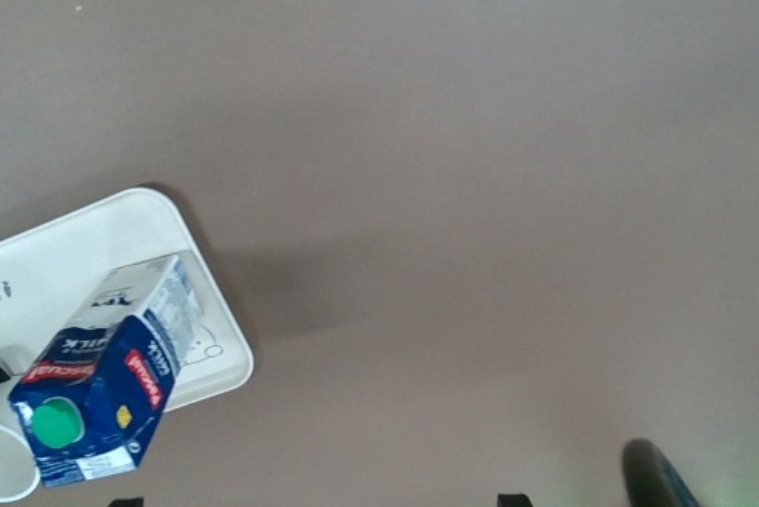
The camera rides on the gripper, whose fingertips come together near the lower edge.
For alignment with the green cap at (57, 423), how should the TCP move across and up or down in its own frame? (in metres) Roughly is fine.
0.18 m left and 0.05 m down
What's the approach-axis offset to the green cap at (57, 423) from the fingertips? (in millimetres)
214 mm
